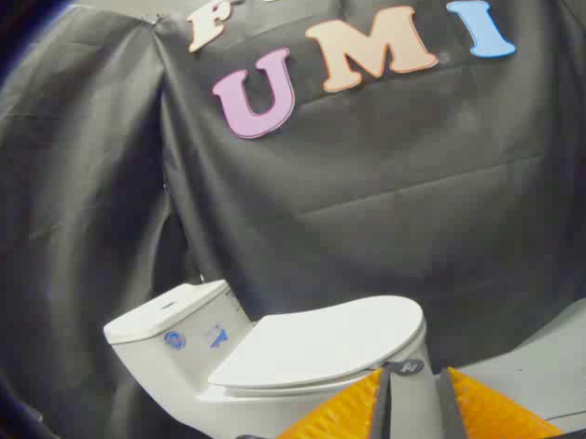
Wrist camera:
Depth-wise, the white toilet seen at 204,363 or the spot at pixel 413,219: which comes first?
the white toilet seen at 204,363
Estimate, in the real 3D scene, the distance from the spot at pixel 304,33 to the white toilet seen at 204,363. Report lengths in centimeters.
approximately 107.8cm
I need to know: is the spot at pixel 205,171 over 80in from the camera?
nope
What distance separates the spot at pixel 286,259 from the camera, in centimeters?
approximately 89.6cm
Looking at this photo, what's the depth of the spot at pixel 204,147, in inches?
approximately 38.0in
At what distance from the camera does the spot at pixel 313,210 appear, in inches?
approximately 33.3in
